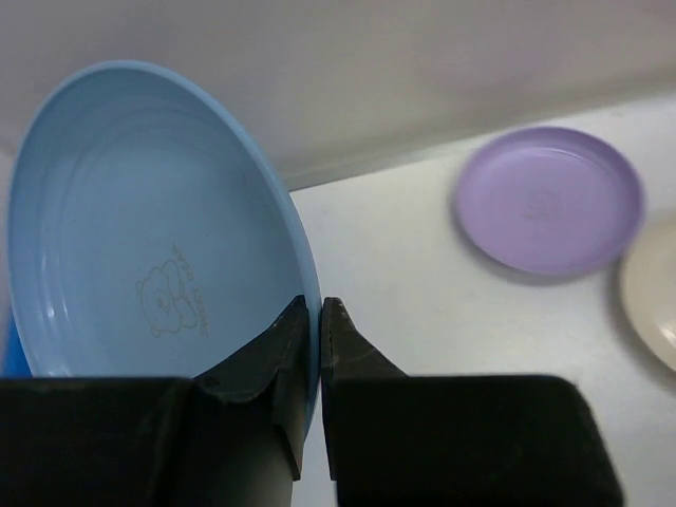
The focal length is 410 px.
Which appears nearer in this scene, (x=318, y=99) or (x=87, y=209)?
(x=87, y=209)

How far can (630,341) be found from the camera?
1.376ft

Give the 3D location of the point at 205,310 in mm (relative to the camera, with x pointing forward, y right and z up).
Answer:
(184, -60, -23)

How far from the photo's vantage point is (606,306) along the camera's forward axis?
1.437ft

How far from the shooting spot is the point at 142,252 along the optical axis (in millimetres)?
190

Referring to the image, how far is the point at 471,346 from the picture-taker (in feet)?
1.495

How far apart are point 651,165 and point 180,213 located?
1.793ft

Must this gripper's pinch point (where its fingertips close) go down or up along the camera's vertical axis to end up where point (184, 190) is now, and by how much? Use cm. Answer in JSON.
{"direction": "up", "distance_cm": 4.6}

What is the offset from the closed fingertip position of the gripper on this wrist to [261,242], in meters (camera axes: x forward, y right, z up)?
(0.017, -0.026, 0.023)

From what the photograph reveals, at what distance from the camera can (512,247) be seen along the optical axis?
1.600ft

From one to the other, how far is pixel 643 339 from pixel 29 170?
0.522m

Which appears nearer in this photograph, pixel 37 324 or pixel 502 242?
pixel 37 324

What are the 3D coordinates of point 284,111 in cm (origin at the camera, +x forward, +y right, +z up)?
(50.0, -6.8, 18.0)

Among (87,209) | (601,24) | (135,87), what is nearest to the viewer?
(135,87)

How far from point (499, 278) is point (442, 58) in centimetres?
25.3

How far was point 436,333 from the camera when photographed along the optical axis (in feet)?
1.546

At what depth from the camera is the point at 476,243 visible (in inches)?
19.44

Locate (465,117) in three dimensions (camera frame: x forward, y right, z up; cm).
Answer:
(53.1, 16.0, 18.3)

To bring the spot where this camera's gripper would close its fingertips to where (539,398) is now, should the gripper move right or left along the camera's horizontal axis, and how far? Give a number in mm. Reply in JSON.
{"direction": "right", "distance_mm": 22}

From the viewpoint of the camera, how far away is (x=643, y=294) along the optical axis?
0.433 metres

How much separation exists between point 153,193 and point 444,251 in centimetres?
39.0

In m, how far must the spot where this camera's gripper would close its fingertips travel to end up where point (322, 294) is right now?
0.379

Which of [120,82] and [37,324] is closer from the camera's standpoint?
[120,82]

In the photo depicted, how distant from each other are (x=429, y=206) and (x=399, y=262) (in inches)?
3.43

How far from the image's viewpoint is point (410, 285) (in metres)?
0.502

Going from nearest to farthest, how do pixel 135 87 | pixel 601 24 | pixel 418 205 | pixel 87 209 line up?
pixel 135 87 → pixel 87 209 → pixel 601 24 → pixel 418 205

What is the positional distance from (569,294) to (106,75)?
46.5 cm
